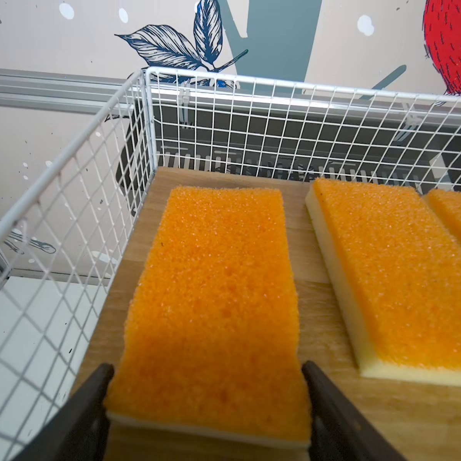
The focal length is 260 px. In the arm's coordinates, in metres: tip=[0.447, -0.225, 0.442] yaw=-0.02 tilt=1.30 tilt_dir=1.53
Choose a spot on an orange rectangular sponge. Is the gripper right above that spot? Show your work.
Orange rectangular sponge: pixel (433, 324)
Spot straight below the gripper: (202, 374)
Error right in the picture ≈ 0.097 m
Error up in the picture ≈ 0.018 m
Picture right, in the arm's axes = (cos(yaw), sin(yaw)) = (cos(-0.02), sin(-0.02)) = (1.000, -0.020)
Picture up, in the arm's axes = (-sin(yaw), cos(yaw)) = (0.020, 1.000)
Move = error right * picture right + error up * picture up = 0.097 * (1.000, -0.020) + 0.018 * (0.020, 1.000) = (0.097, 0.016) m
Goal = tip + move = (0.447, -0.225) + (0.097, 0.016) = (0.544, -0.209) m
Length of the move = sqrt(0.097^2 + 0.016^2) = 0.098 m
Lined up (within 0.02 m)? 0.098 >= 0.02, so no
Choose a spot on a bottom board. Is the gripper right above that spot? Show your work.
Bottom board: pixel (438, 421)
Spot straight below the gripper: (202, 374)
Error right in the picture ≈ 0.095 m
Error up in the picture ≈ -0.009 m
Picture right, in the arm's axes = (cos(yaw), sin(yaw)) = (cos(-0.02), sin(-0.02)) = (1.000, -0.020)
Picture up, in the arm's axes = (-sin(yaw), cos(yaw)) = (0.020, 1.000)
Move = error right * picture right + error up * picture up = 0.095 * (1.000, -0.020) + (-0.009) * (0.020, 1.000) = (0.095, -0.011) m
Goal = tip + move = (0.447, -0.225) + (0.095, -0.011) = (0.542, -0.236) m
Length of the move = sqrt(0.095^2 + (-0.011)^2) = 0.096 m
Lined up (within 0.02 m)? 0.096 >= 0.02, so no
